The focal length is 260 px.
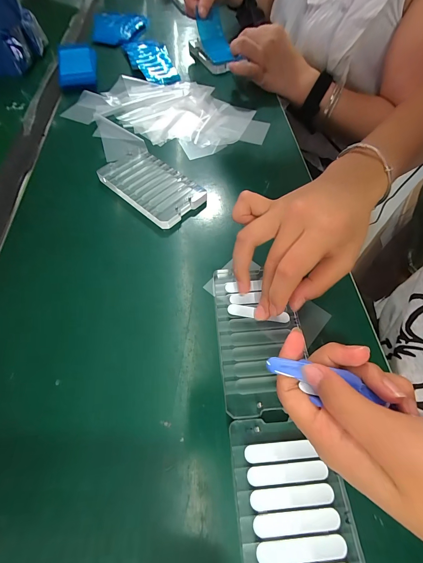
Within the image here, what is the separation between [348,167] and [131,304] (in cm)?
22.9

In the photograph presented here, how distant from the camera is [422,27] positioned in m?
0.350

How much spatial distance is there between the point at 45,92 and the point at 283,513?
0.595 metres

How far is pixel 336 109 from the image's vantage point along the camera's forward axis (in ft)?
1.347

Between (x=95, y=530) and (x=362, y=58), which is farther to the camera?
(x=362, y=58)

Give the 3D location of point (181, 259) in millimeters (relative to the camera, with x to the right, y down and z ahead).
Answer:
(-30, -22, 268)

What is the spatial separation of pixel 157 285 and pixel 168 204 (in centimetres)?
10.1

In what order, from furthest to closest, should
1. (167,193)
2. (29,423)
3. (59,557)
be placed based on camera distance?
(167,193), (29,423), (59,557)

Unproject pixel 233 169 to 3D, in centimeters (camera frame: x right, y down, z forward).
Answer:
(2.7, -14.1, 33.4)

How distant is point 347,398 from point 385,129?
271mm

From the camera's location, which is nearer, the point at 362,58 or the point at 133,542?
the point at 133,542

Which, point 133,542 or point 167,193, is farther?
point 167,193

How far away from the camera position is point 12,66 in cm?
46.7

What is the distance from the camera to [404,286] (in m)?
0.276

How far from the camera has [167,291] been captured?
249 mm

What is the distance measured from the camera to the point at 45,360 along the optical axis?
0.217 meters

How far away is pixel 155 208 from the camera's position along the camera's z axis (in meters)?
0.288

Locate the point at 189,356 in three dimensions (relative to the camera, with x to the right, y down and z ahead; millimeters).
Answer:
(-18, 62, 220)

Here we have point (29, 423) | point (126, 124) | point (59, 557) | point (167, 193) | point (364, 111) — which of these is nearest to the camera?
point (59, 557)

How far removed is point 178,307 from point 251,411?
104mm

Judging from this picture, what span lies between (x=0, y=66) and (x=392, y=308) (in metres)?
0.717

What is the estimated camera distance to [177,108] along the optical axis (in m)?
0.399

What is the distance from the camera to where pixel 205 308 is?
24.1 cm
